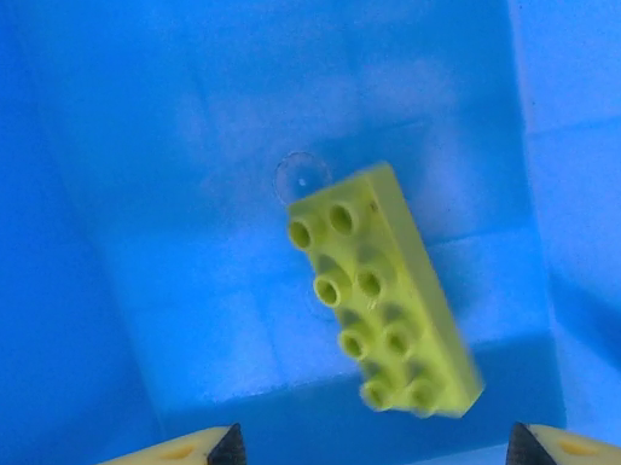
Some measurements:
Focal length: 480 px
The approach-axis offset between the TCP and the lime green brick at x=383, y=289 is 4cm.
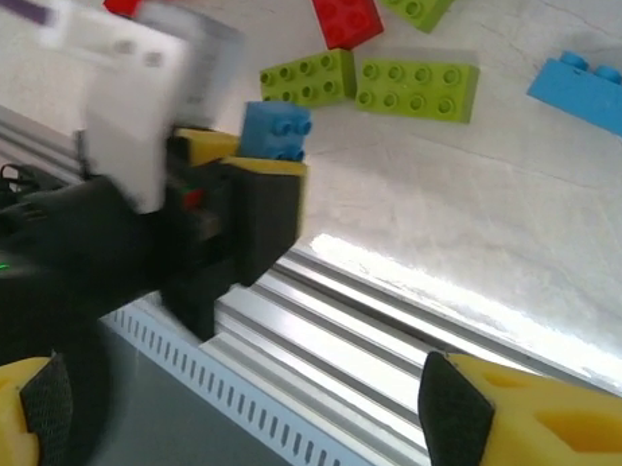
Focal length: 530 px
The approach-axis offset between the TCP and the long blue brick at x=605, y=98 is 16cm.
